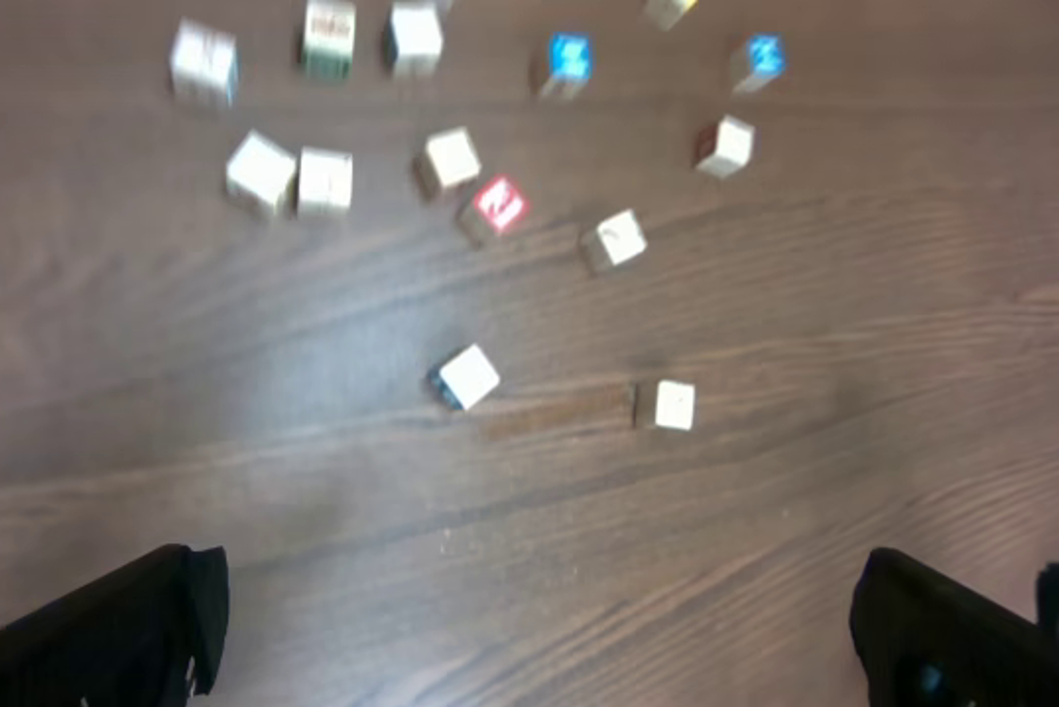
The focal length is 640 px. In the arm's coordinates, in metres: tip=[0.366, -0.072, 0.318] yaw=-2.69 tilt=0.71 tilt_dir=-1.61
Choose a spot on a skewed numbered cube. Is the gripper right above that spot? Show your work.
Skewed numbered cube: at (463, 377)
Where the gripper would land: (313, 485)
Error right in the picture ≈ 0.085 m
Error up in the picture ≈ 0.069 m
Picture right, in the arm's axes = (cos(yaw), sin(yaw)) = (cos(-2.69), sin(-2.69)) = (-0.900, -0.436)
Picture up, in the arm's axes = (-sin(yaw), cos(yaw)) = (0.436, -0.900)
Move = error right × picture right + error up × picture up = 0.085 × (-0.900, -0.436) + 0.069 × (0.436, -0.900) = (-0.046, -0.099) m
New position = tip + move = (0.366, -0.072) + (-0.046, -0.099) = (0.320, -0.171) m
Distance to move = √((-0.046)² + (-0.099)²) = 0.109 m
Lined up (within 0.02 m)? 0.109 ≥ 0.02, so no
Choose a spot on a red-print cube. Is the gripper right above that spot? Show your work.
Red-print cube: at (495, 209)
Where the gripper would land: (313, 485)
Error right in the picture ≈ 0.104 m
Error up in the picture ≈ 0.182 m
Picture right, in the arm's axes = (cos(yaw), sin(yaw)) = (cos(-2.69), sin(-2.69)) = (-0.900, -0.436)
Picture up, in the arm's axes = (-sin(yaw), cos(yaw)) = (0.436, -0.900)
Move = error right × picture right + error up × picture up = 0.104 × (-0.900, -0.436) + 0.182 × (0.436, -0.900) = (-0.014, -0.209) m
New position = tip + move = (0.366, -0.072) + (-0.014, -0.209) = (0.352, -0.281) m
Distance to move = √((-0.014)² + (-0.209)²) = 0.209 m
Lined up (within 0.02 m)? 0.209 ≥ 0.02, so no
